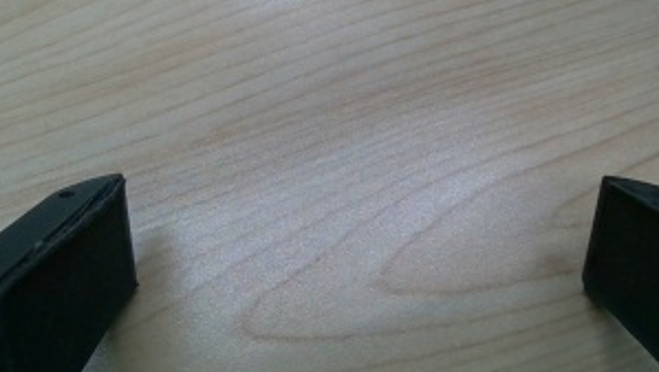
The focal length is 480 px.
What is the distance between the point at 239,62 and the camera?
119 millimetres

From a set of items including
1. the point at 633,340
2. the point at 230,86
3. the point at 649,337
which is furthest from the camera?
the point at 230,86

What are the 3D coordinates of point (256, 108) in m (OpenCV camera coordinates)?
(-0.018, -0.019, 0.114)

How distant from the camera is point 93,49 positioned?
0.12 m

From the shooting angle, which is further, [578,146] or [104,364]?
[578,146]

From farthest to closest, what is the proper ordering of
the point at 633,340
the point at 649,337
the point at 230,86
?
the point at 230,86 → the point at 633,340 → the point at 649,337

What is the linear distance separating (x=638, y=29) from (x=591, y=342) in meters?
0.09

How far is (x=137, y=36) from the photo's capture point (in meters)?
0.12

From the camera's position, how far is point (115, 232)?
0.08 m

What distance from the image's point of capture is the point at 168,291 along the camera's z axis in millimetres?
96

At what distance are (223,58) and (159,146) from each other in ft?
0.09

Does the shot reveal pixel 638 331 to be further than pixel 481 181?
No

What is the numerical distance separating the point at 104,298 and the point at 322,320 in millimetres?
40

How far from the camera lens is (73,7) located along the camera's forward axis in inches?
4.95

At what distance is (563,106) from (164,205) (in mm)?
97

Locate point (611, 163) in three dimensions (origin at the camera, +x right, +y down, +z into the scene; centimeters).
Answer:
(6.4, -0.5, 11.1)

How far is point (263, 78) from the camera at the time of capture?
118 millimetres

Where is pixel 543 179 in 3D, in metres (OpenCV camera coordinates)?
(0.048, -0.002, 0.108)

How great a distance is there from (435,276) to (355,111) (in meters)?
0.04

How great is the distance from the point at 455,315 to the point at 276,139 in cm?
5.4

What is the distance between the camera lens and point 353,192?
106 millimetres

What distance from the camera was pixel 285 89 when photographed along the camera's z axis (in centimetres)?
11.7
